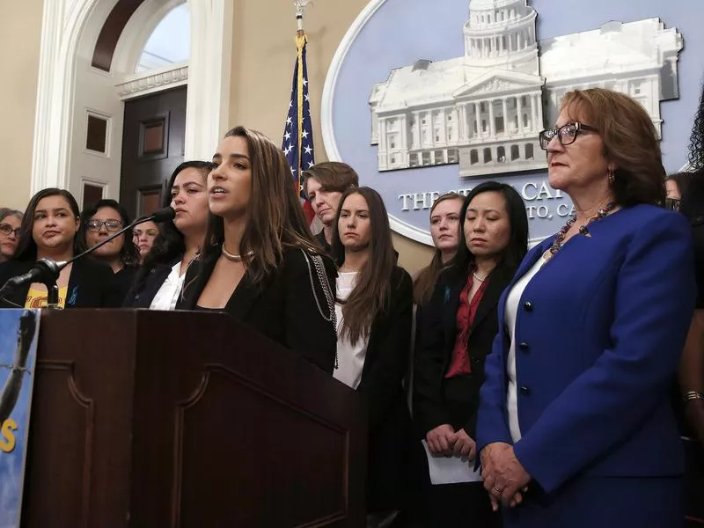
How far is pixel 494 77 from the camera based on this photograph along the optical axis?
3186 mm

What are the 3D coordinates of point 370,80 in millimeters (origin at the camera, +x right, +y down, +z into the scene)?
(99, -1002, 3621)

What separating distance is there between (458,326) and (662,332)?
876 mm

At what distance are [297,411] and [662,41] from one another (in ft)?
7.99

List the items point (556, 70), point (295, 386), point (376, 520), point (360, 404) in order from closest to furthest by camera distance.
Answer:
1. point (295, 386)
2. point (360, 404)
3. point (376, 520)
4. point (556, 70)

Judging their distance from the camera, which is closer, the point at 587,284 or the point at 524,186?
the point at 587,284

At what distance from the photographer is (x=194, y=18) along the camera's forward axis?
4277 millimetres

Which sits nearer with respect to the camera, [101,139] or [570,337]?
[570,337]

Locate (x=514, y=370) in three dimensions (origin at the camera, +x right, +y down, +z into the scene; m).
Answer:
(0.34, 0.22, 1.38)

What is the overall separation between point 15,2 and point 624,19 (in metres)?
4.89

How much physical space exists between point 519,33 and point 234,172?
205 cm

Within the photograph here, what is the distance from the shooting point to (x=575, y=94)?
139 cm

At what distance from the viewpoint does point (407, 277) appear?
2309mm

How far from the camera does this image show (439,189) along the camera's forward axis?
10.9 feet

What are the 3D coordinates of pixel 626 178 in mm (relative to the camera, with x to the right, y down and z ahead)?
(548, -172, 1326)

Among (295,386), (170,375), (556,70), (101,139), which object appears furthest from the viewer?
(101,139)

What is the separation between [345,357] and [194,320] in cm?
125

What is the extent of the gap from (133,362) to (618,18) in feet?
9.15

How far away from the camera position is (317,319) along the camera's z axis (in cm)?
150

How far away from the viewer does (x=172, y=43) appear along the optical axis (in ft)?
16.5

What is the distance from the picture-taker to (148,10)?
16.6ft

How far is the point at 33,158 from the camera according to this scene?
4973 millimetres

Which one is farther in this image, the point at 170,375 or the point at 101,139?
the point at 101,139
